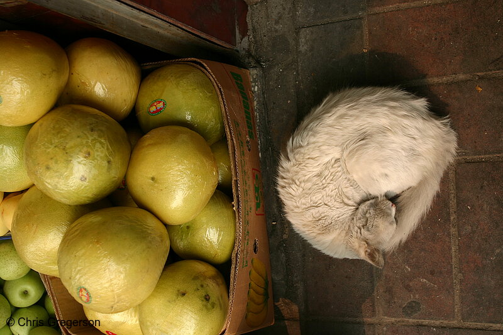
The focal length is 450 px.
Could a parallel gripper set to 5 centimetres close around the green apple located at (x=24, y=290)? -> No
Tell me how far into the scene the green apple located at (x=24, y=290) sits, measured from the camera. In cm, please. A rough figure will do. Tell me briefly. -> About 87 centimetres.
Would a ruler show the cardboard box as wider than 20 centimetres? -> Yes
Can you measure the cardboard box located at (x=243, y=202) to the sleeping cat located at (x=363, y=170), in cm? A rough figure will do. Tell me briefly. -> It comes to 22 centimetres.
